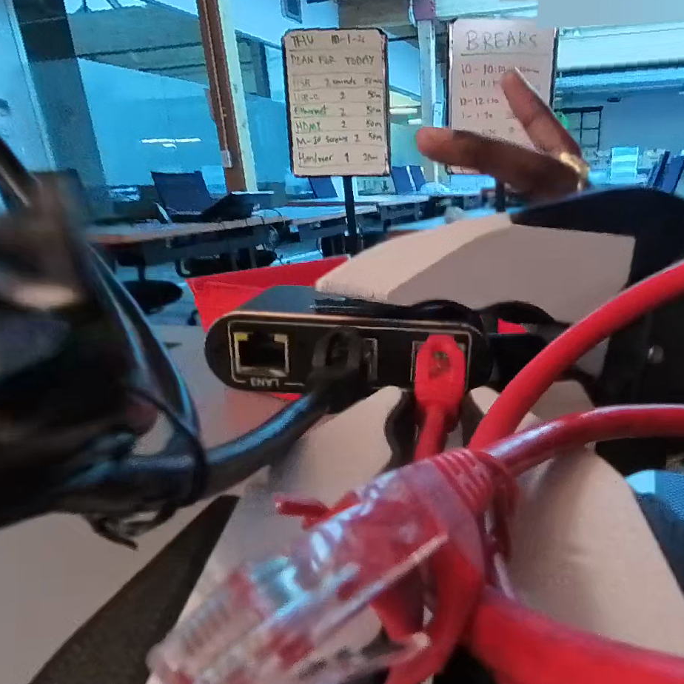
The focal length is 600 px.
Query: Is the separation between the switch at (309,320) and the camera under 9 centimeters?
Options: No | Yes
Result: No
